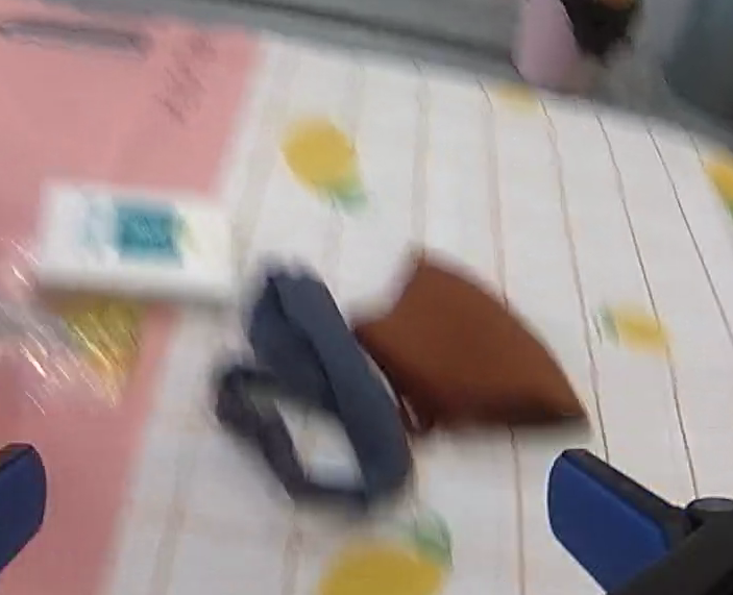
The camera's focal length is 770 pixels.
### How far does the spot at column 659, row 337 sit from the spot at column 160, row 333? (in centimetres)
It comes to 27.3 cm.

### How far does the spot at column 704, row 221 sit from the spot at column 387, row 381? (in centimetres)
It comes to 28.8 cm.

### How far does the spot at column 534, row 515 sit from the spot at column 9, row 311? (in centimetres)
It comes to 25.9 cm.

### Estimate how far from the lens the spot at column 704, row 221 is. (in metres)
Roughly 0.514 m from the viewpoint.

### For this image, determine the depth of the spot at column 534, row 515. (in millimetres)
Maybe 332 mm.

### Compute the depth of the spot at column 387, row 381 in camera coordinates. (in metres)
Roughly 0.365 m.

